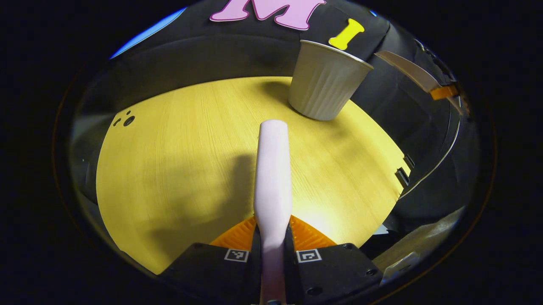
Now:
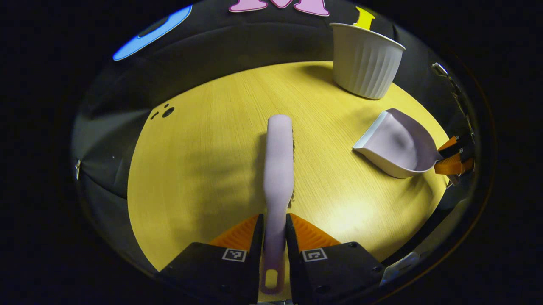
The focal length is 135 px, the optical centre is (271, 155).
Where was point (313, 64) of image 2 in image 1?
[273, 79]
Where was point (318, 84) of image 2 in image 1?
[270, 103]
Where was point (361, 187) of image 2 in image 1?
[297, 204]
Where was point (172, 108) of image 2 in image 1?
[133, 117]
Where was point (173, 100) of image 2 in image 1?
[135, 108]
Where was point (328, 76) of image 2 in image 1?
[283, 95]
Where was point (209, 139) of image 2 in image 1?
[163, 155]
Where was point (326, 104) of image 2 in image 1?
hidden
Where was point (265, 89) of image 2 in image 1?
[219, 106]
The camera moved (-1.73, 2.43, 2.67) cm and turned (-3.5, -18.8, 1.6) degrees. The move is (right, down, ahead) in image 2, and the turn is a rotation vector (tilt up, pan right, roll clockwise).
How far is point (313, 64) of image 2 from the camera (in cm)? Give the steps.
In image 1: (273, 79)
Lens distortion: too large to triangulate
Estimated depth ≈ 37.1 cm
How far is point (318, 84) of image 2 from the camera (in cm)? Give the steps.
In image 1: (270, 103)
Lens distortion: too large to triangulate
Estimated depth ≈ 28.6 cm
